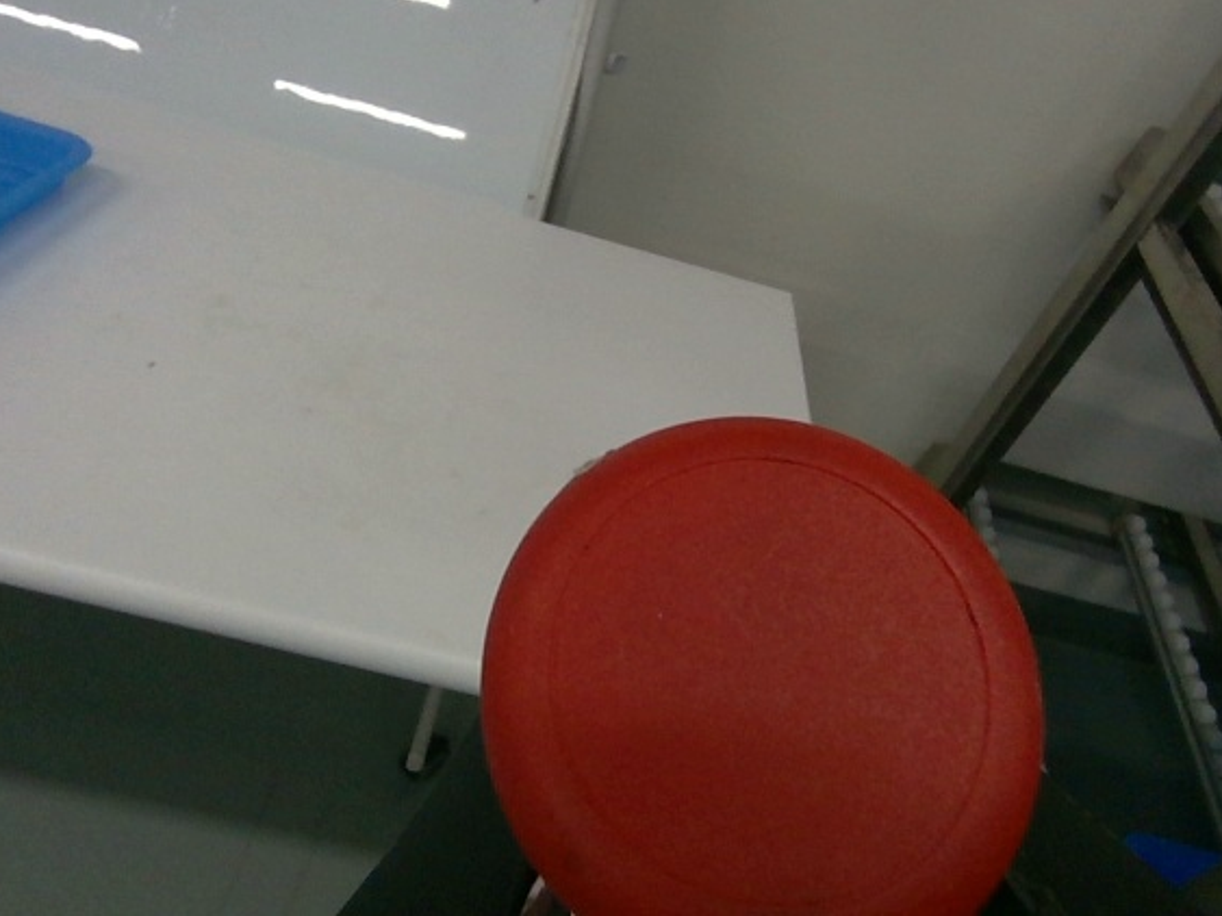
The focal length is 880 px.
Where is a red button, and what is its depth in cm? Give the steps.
Pixel: (762, 682)
Edge pixels: (485, 667), (1034, 667)
Size in pixels = 1034 - 485 = 549 px
Actual size: about 3.9 cm
Distance from the camera = focal length * actual size / size in pixels = 880 * 3.9 / 549 = 6.3 cm
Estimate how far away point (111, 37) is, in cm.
78.0
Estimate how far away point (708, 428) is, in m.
0.066
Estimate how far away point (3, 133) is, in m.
0.643
